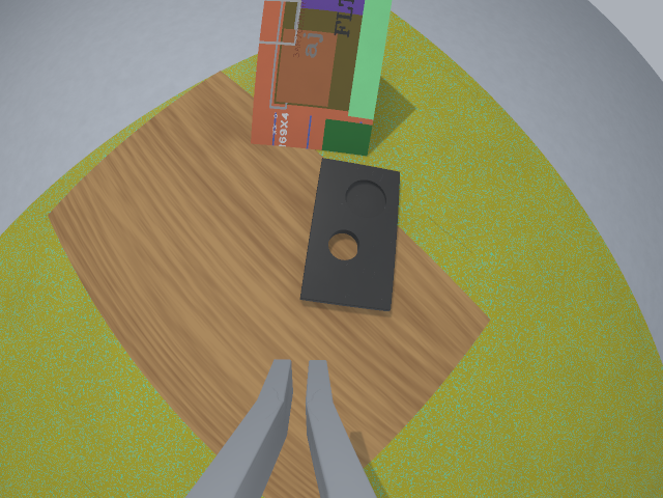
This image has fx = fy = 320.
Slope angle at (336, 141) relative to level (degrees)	45
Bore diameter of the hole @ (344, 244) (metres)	0.022
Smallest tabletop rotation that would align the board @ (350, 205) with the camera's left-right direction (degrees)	83
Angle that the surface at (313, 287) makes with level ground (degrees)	0
